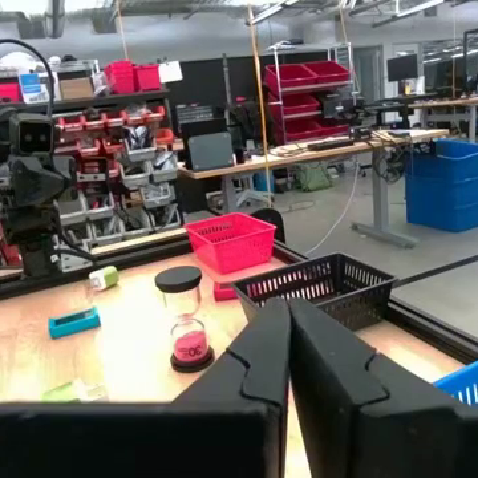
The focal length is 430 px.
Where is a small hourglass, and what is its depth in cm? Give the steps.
Location: (178, 280)
Opposite edges: (176, 267), (192, 370)
Size in pixels = √((192 − 176)² + (370 − 267)²) = 104 px
True size ≈ 10.4 cm
Distance = focal length × true size ÷ size in pixels = 430 × 10.4 ÷ 104 = 43.0 cm
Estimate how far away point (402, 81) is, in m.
4.44
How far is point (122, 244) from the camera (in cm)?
82.5
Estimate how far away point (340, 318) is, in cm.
43.5
